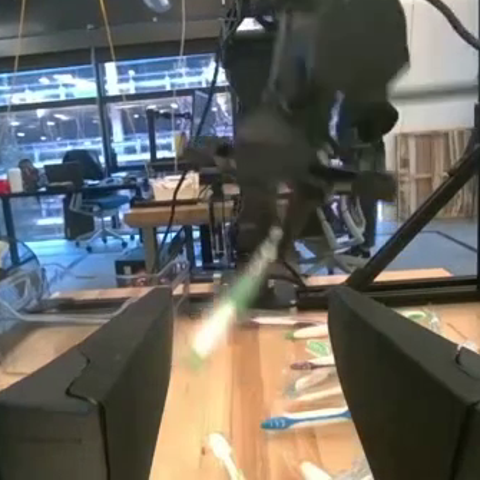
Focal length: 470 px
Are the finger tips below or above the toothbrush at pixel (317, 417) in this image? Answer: Above.
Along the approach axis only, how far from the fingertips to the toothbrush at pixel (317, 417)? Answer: Around 25.3 centimetres.
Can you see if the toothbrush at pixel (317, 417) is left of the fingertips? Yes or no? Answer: No.
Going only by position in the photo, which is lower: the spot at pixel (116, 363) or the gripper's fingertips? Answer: The spot at pixel (116, 363).
